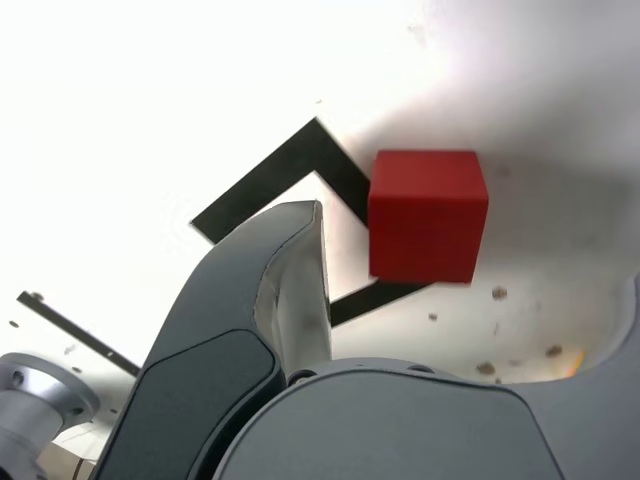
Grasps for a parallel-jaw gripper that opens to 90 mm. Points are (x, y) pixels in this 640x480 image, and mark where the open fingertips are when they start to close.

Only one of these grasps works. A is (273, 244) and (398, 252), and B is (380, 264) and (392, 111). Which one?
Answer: B

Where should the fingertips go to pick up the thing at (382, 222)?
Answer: [[350, 198], [500, 203]]

